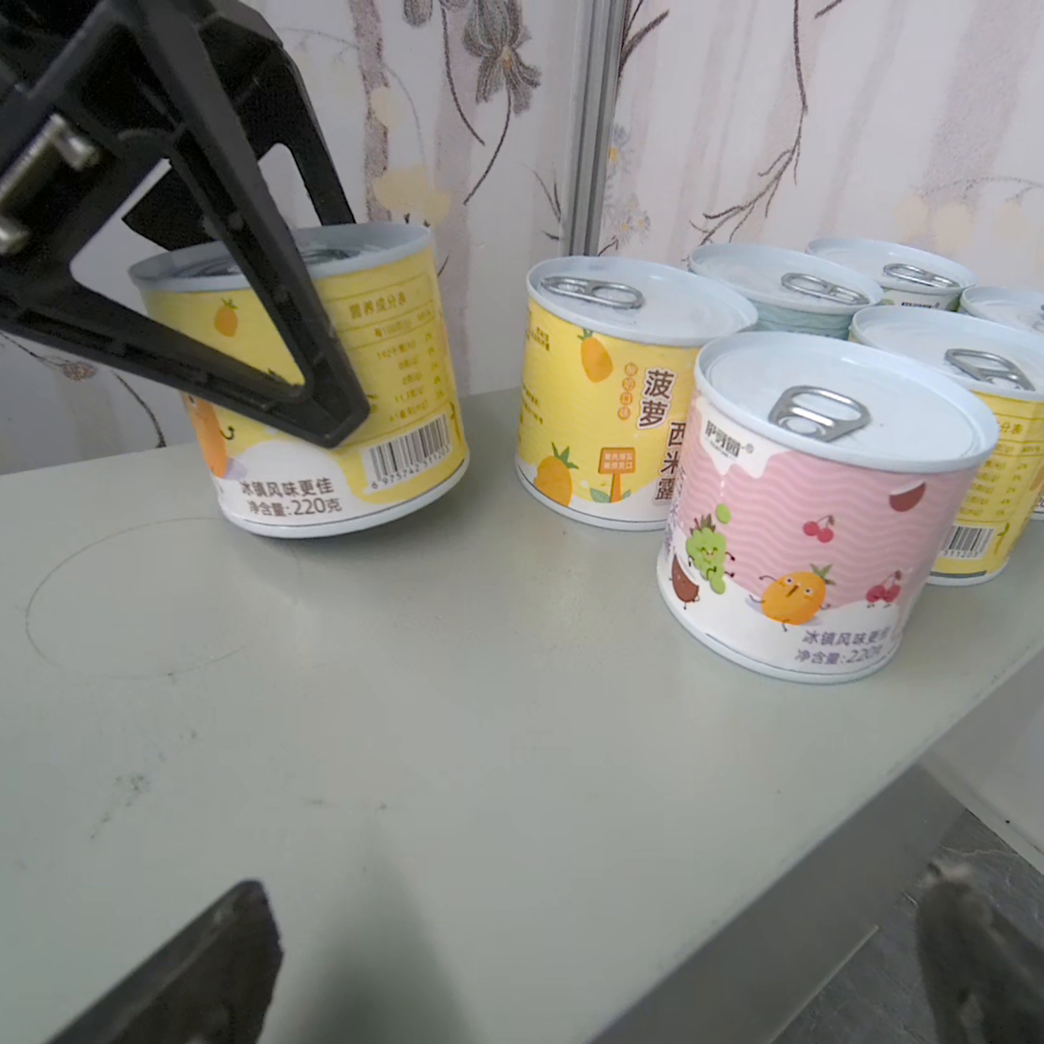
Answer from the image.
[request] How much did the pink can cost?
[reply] I can't tell the price of the pink can from the photo.
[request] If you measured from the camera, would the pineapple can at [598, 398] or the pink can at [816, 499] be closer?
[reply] The pink can is in front.
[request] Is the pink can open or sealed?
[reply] The pink can is sealed, with its pull tab lying flat on the lid.
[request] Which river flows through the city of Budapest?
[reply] The Danube flows through Budapest.
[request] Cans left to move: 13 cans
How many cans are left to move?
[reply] 13 cans
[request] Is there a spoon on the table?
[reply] No, there is no spoon on the table.
